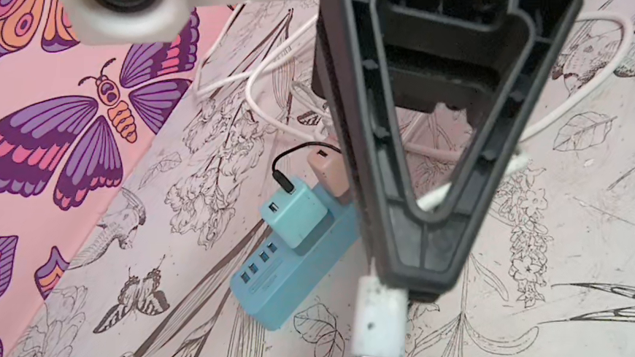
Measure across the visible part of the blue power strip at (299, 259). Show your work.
Real size ≈ 5.5 cm
Edge pixels: (271, 235), (321, 278)
Size in pixels = √((321 − 271)² + (278 − 235)²) = 66 px
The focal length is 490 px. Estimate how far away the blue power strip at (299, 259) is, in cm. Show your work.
Distance from the camera = focal length × real size ÷ size in pixels = 490 × 5.5 ÷ 66 = 40.8 cm
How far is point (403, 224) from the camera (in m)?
0.10
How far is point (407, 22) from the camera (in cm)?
12.3
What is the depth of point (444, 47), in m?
0.13
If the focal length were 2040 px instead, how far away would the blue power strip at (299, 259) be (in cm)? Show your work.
Distance from the camera = focal length × real size ÷ size in pixels = 2040 × 5.5 ÷ 66 = 170.0 cm
